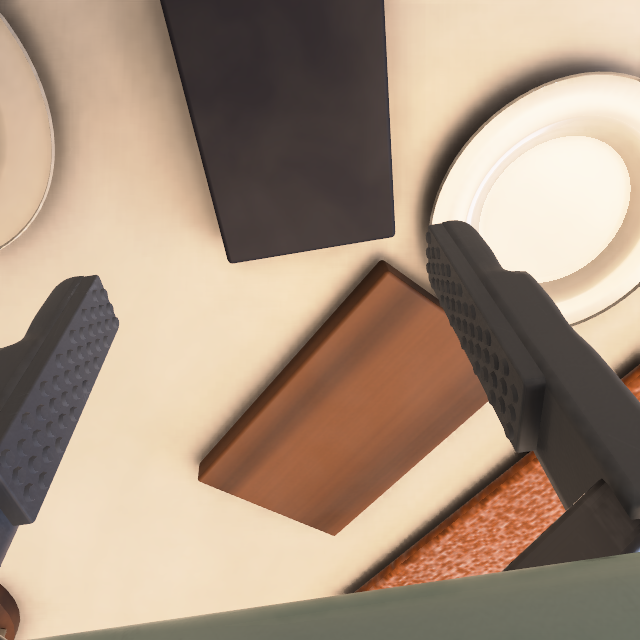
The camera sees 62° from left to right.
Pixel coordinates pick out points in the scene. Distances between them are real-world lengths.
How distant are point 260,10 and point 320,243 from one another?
8.4 centimetres

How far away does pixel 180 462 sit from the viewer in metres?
0.303

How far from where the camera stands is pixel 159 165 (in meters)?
0.213

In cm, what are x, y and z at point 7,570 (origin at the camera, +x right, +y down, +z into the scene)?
(-19.9, 16.0, 33.7)

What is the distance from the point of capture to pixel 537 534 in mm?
355

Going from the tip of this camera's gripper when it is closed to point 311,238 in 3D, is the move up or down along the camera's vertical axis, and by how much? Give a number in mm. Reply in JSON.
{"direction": "up", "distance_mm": 22}

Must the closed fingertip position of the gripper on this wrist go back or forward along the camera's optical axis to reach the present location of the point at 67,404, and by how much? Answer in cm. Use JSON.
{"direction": "back", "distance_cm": 3.0}

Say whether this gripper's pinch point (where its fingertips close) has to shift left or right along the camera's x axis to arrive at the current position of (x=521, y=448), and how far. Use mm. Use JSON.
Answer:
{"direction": "right", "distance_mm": 46}

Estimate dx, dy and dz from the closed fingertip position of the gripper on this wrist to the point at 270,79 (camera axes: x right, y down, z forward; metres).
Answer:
(-0.004, -0.070, 0.044)

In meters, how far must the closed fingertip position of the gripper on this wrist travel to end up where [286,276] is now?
0.113

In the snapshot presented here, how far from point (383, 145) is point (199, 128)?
66mm

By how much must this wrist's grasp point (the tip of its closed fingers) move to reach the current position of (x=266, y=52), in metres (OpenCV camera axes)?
(-0.004, -0.077, 0.039)

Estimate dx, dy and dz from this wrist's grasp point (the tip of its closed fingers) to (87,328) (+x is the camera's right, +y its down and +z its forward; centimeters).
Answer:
(-3.9, 1.3, -1.5)

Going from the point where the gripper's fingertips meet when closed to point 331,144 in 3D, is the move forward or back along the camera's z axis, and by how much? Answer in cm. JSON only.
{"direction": "forward", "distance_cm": 5.9}

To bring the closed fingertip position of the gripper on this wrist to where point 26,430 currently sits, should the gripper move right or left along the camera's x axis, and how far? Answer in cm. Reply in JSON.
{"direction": "left", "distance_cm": 3.7}

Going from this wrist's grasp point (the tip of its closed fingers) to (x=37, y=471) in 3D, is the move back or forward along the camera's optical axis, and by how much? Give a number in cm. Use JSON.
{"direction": "back", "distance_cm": 4.3}

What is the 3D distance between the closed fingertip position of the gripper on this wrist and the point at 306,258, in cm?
11.0

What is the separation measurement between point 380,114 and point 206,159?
64mm

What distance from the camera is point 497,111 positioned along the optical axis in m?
0.216

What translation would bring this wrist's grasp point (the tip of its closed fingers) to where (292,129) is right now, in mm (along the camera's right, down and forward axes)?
(3, -57, 54)
